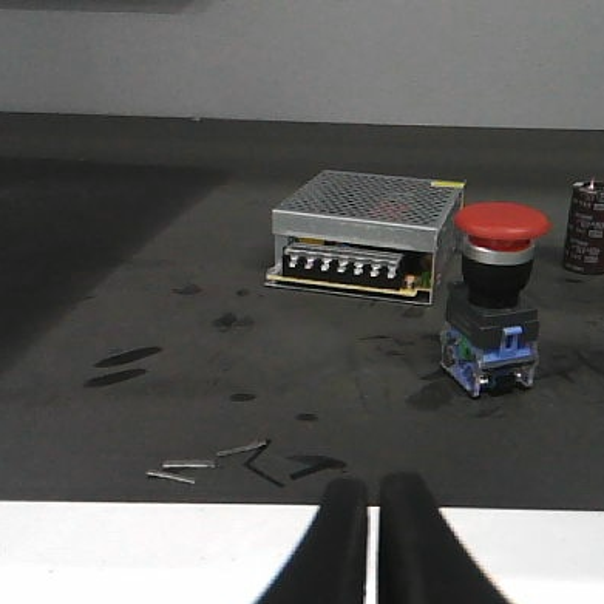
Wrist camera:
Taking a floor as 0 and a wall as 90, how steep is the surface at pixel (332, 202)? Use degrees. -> 1
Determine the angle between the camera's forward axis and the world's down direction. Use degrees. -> 67
